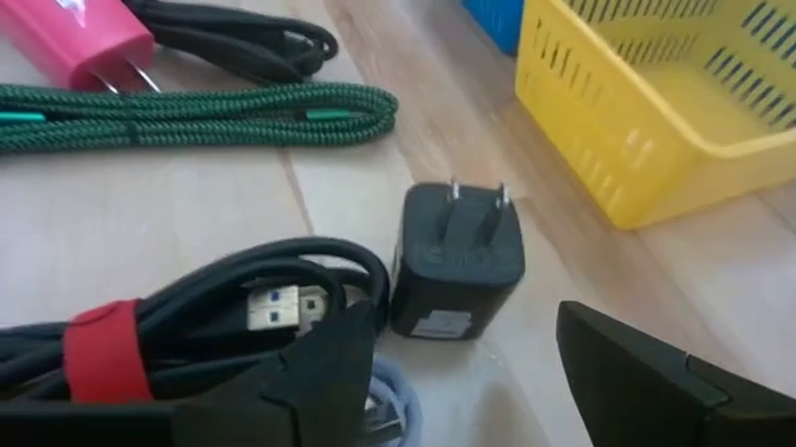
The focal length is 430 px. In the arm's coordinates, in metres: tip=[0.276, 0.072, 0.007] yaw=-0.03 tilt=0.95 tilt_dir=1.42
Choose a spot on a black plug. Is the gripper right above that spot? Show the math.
Black plug: at (457, 260)
Where the gripper would land: (441, 360)
Offset right in the image ~ -0.003 m
Offset up in the image ~ 0.014 m
Image right, in the arm's axes = (cos(yaw), sin(yaw)) = (cos(-0.03), sin(-0.03)) = (1.000, -0.030)
Image up, in the arm's axes = (-sin(yaw), cos(yaw)) = (0.030, 1.000)
Move = offset right * image right + offset up * image up = -0.003 * (1.000, -0.030) + 0.014 * (0.030, 1.000) = (-0.003, 0.014) m
Goal = tip + move = (0.276, 0.072) + (-0.003, 0.014) = (0.273, 0.086) m
Distance to move = sqrt((-0.003)**2 + 0.014**2) = 0.014 m
Lined up (within 0.02 m)? 0.014 < 0.02, so yes
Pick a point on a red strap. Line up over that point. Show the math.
Red strap: at (100, 353)
Where the gripper would land: (441, 360)
Offset right in the image ~ -0.085 m
Offset up in the image ~ -0.013 m
Image right, in the arm's axes = (cos(yaw), sin(yaw)) = (cos(-0.03), sin(-0.03)) = (1.000, -0.030)
Image up, in the arm's axes = (-sin(yaw), cos(yaw)) = (0.030, 1.000)
Move = offset right * image right + offset up * image up = -0.085 * (1.000, -0.030) + (-0.013) * (0.030, 1.000) = (-0.085, -0.010) m
Goal = tip + move = (0.276, 0.072) + (-0.085, -0.010) = (0.191, 0.062) m
Distance to move = sqrt((-0.085)**2 + (-0.010)**2) = 0.086 m
Lined up before moving (within 0.02 m)? 0.086 >= 0.02, so no
